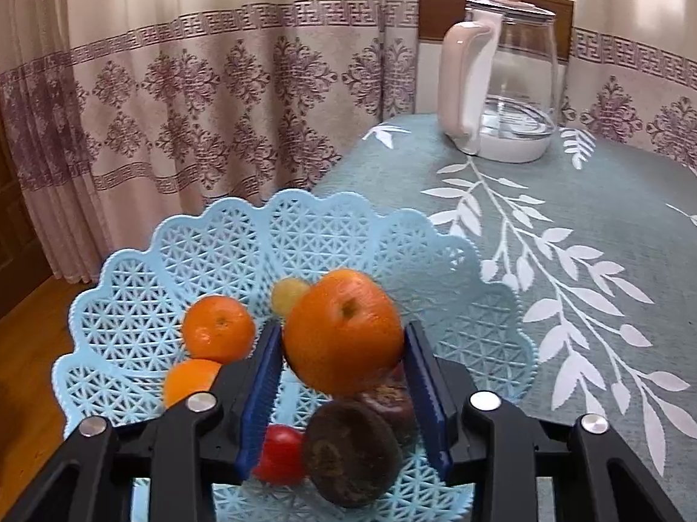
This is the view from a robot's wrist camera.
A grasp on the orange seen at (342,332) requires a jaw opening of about 37 mm.
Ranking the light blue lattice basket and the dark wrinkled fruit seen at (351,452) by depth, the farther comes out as the light blue lattice basket.
